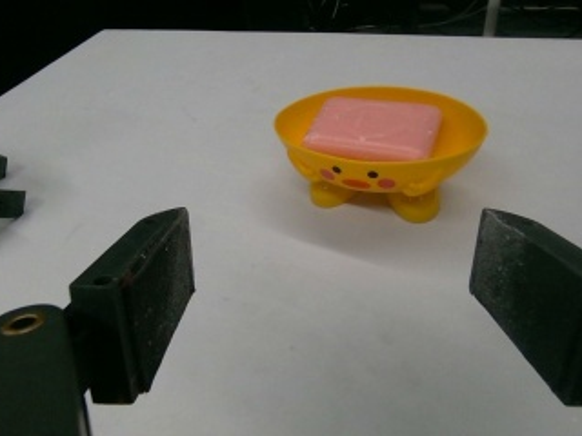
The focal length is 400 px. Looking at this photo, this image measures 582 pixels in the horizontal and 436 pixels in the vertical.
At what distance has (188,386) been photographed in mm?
210

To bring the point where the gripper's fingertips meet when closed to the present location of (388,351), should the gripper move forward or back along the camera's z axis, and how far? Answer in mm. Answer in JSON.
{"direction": "forward", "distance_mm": 87}

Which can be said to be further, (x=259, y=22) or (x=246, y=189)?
(x=259, y=22)

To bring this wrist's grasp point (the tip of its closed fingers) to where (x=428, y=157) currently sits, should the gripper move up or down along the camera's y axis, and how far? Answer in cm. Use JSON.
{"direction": "up", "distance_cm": 4.0}

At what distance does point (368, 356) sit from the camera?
7.84 inches

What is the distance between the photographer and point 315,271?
24.1cm

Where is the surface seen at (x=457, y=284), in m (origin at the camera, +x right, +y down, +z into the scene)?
(0.091, 0.036, 0.215)

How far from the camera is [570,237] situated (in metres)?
0.219

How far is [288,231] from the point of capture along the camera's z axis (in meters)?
0.266

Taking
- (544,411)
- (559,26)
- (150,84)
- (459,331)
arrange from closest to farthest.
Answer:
(544,411) < (459,331) < (150,84) < (559,26)

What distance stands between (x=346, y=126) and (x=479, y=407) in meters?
0.162

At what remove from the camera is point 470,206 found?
0.248 m

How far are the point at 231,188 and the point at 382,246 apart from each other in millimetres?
128

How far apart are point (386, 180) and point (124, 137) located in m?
0.286

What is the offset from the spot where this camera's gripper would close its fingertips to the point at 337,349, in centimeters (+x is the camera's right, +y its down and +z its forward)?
(1.3, 6.2, 9.3)

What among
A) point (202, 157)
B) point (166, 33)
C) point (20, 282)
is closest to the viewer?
point (20, 282)

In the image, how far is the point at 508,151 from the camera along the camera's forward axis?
27.2cm

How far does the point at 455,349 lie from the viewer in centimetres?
19.3

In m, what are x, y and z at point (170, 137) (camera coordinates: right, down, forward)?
(-0.114, -0.077, 0.376)

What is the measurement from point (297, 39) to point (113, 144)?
0.238 m

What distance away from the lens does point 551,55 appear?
0.338m

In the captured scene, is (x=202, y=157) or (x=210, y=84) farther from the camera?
(x=210, y=84)

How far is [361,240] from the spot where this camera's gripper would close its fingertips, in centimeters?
14.0

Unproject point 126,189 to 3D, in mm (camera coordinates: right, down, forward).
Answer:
(-139, -24, 336)

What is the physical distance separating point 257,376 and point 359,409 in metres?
0.054

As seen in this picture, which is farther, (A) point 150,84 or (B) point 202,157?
(A) point 150,84

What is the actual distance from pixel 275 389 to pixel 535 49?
0.362 meters
